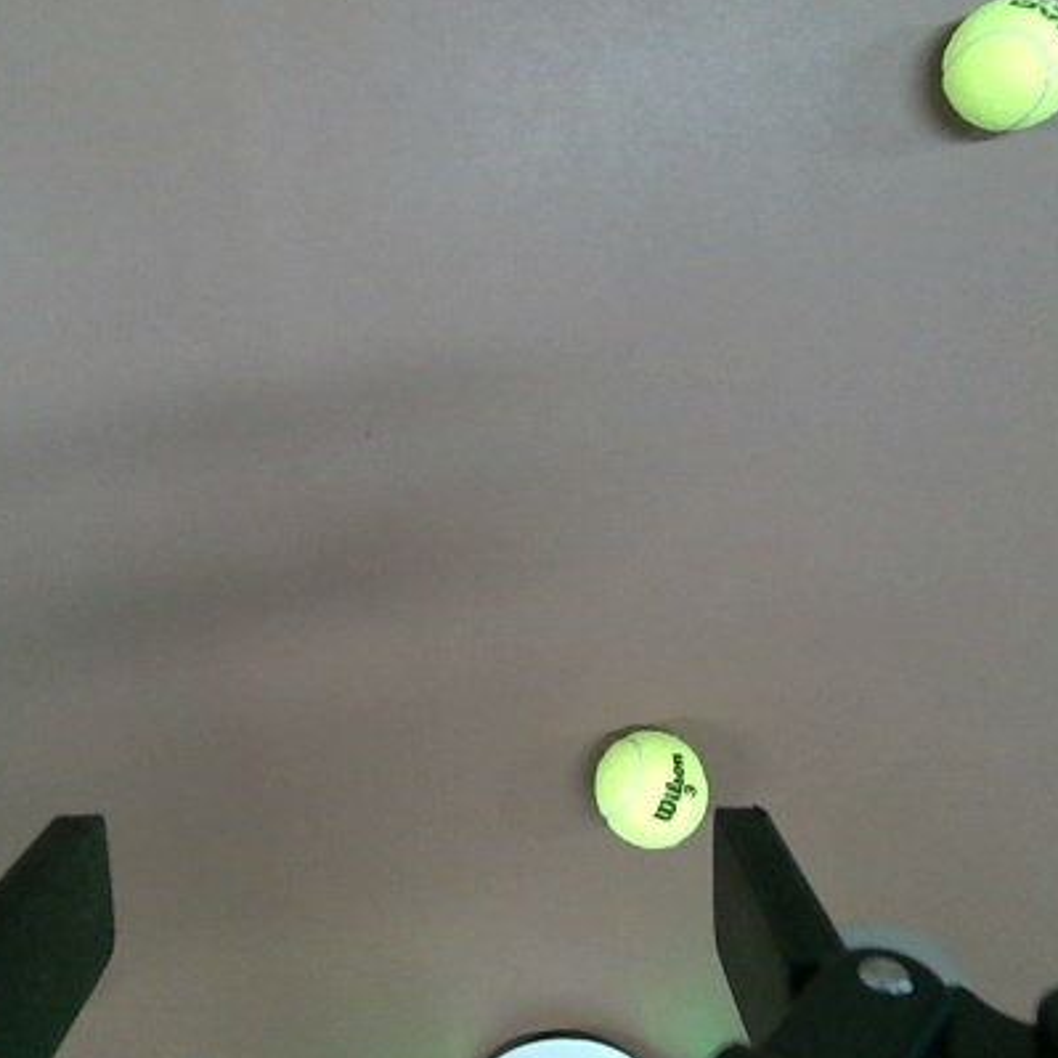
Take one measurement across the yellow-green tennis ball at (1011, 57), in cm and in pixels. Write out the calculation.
Physical size ≈ 6.5 cm
Endpoints: (986, 7), (1043, 121)
Size in pixels = sqrt((1043 - 986)^2 + (121 - 7)^2) = 127 px
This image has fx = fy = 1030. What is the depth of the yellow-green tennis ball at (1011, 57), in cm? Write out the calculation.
Depth = focal length * physical size / size in pixels = 1030 * 6.5 / 127 = 52.7 cm
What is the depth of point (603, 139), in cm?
57.6
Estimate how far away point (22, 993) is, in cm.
12.0
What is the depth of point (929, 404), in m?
0.608
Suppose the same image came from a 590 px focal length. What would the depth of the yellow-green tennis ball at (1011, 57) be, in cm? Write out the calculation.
Depth = focal length * physical size / size in pixels = 590 * 6.5 / 127 = 30.2 cm
